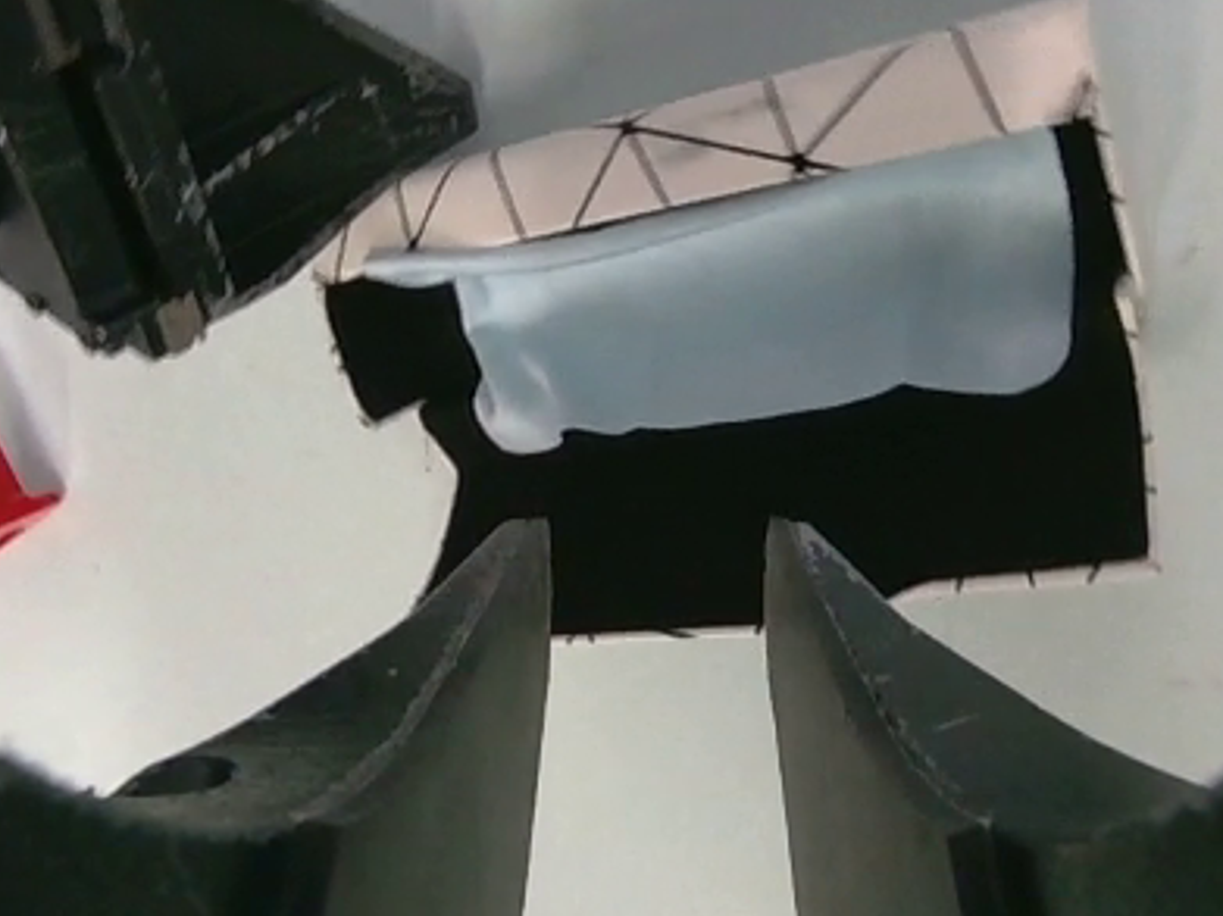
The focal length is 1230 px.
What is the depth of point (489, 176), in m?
0.251
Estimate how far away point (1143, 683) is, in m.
0.248
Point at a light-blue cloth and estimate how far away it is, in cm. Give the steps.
Pixel: (780, 289)
Endpoints: (481, 367), (1073, 253)
Size in pixels = sqrt((1073 - 481)**2 + (367 - 253)**2) = 603 px
Physical size ~ 12.6 cm
Distance from the camera = focal length * physical size / size in pixels = 1230 * 12.6 / 603 = 25.7 cm
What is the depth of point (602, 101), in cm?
26.5
